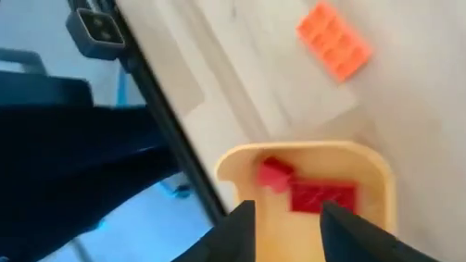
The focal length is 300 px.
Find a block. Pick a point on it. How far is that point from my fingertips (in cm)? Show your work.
Where the fingertips would meet: at (290, 218), depth ≈ 10.9 cm
Block: at (331, 38), depth ≈ 25.7 cm
Forward = object depth − fingertip depth = 25.7 − 10.9 = 14.8 cm
Right of the fingertips ≈ 5.0 cm
Down from the fingertips ≈ -12.9 cm
Straight-line distance = √(forward² + right² + down²) = √(14.8² + 5.0² + (-12.9)²) = 20.3 cm
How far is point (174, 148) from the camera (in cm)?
36.4
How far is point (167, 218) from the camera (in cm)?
128.3
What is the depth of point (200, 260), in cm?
6.4
